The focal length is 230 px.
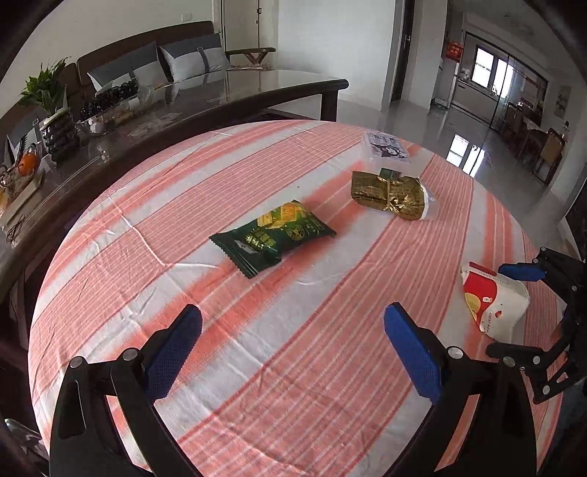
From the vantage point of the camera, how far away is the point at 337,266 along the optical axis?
0.169 m

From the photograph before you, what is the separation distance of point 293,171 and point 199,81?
78.4 centimetres

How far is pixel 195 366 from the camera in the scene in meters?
0.117

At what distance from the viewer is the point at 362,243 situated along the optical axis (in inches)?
7.26

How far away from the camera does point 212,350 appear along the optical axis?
12.5cm

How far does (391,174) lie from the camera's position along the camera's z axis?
0.214m

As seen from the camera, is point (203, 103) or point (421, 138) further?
point (421, 138)

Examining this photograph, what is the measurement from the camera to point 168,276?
0.520 feet

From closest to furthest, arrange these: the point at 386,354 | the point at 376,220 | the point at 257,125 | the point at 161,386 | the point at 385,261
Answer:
the point at 161,386 → the point at 386,354 → the point at 385,261 → the point at 376,220 → the point at 257,125

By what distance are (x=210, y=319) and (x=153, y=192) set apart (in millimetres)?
184

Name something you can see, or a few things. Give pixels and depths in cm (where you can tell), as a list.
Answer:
- clear plastic box (385, 145)
- green snack packet (273, 235): 16.4 cm
- gold wrapper (389, 193): 19.8 cm
- dark wooden table (206, 99): 40.9 cm
- striped table (257, 367): 12.0 cm

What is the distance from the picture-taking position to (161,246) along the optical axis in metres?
0.177

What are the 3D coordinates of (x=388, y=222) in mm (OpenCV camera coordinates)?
(92, -22, 202)

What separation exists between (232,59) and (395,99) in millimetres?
2270

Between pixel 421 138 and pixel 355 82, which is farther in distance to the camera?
pixel 355 82

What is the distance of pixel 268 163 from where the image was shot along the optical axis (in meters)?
0.264

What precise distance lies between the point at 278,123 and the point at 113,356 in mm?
404

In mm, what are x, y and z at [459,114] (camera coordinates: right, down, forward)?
(3270, -2581, 2940)
